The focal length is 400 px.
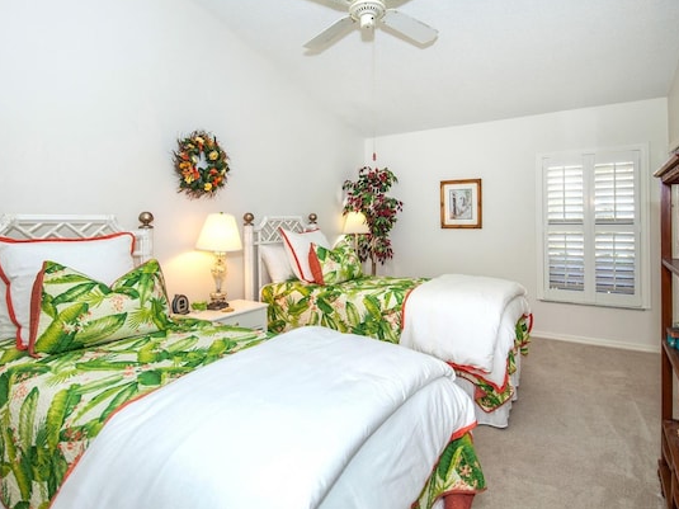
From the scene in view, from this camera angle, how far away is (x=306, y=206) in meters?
4.42

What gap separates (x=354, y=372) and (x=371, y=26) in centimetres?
196

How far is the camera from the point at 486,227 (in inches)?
187

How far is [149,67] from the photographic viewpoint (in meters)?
2.83

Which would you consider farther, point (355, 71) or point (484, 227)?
point (484, 227)

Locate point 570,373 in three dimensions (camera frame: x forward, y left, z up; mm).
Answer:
(3404, -1980, -1021)

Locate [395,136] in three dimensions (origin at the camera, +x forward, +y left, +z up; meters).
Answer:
(5.30, -0.75, 1.58)

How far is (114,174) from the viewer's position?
8.73 feet

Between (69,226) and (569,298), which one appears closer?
(69,226)

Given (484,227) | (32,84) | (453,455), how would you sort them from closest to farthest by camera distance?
1. (453,455)
2. (32,84)
3. (484,227)

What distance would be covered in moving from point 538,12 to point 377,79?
60.6 inches

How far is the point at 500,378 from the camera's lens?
8.03 ft

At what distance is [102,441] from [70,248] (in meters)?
1.34

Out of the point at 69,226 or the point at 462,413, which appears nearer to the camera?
the point at 462,413

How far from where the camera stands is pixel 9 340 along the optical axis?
6.18ft

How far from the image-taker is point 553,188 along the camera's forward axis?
14.2 ft

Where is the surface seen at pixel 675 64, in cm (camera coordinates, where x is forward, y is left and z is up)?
(332, -283, 161)

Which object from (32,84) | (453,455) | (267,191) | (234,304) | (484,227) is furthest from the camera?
(484,227)

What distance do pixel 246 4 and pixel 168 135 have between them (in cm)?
123

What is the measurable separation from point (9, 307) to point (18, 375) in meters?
0.51

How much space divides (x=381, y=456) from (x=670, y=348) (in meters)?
1.32

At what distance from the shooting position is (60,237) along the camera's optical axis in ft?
7.36

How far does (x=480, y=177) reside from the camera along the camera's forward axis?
4750 millimetres
